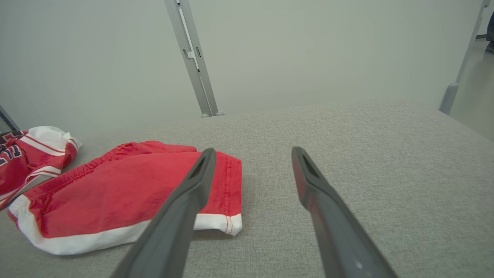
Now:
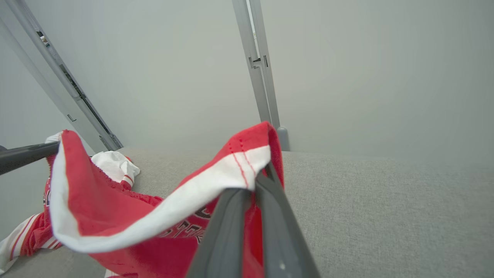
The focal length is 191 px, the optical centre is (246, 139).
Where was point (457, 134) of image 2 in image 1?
[342, 100]
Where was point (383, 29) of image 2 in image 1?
[281, 25]
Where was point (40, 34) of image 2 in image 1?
out of view
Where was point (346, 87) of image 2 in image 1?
[264, 71]
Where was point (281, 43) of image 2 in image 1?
[209, 36]
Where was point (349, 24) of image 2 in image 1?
[258, 21]
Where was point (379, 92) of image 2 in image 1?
[287, 73]
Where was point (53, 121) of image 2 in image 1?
out of view
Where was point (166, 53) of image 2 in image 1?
[99, 47]
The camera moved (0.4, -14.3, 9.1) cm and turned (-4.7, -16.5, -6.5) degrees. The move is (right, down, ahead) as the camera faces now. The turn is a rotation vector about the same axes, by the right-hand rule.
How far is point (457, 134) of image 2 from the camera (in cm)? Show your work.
Same point in image 1: (342, 100)
Lens distortion: too large to triangulate
Depth ≈ 51.7 cm
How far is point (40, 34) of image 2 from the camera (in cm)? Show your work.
Same point in image 1: out of view, so can't triangulate
Depth ≈ 85.4 cm
